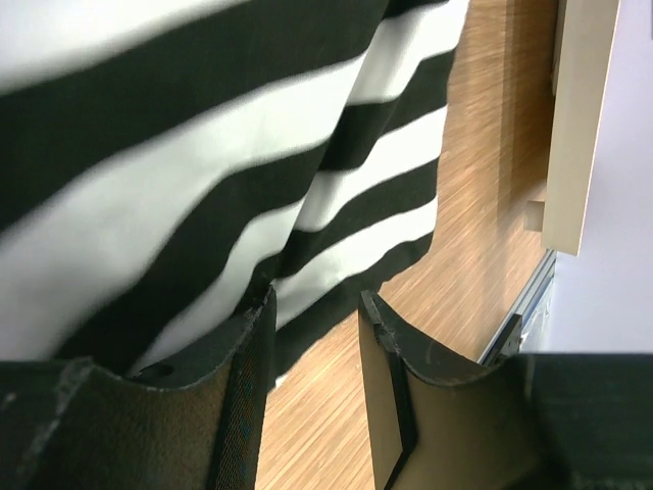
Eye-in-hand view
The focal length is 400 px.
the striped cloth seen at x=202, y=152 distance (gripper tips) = 3 inches
